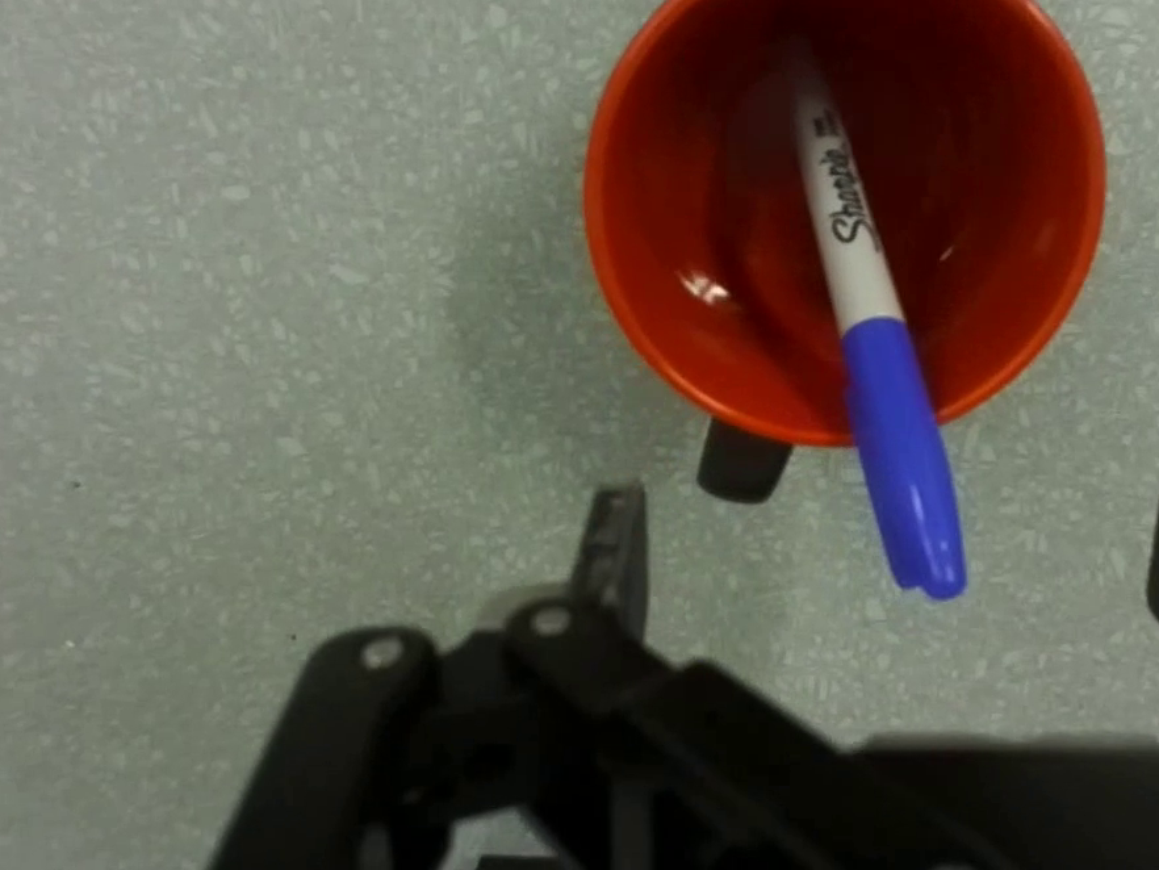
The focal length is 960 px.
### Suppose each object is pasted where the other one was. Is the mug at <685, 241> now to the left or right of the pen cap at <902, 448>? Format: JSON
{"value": "right"}

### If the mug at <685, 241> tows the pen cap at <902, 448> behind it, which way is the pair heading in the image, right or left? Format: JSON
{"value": "left"}

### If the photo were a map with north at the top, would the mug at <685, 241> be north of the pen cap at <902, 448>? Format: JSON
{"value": "yes"}

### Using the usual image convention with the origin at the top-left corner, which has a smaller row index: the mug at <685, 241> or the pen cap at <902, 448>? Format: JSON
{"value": "the mug"}

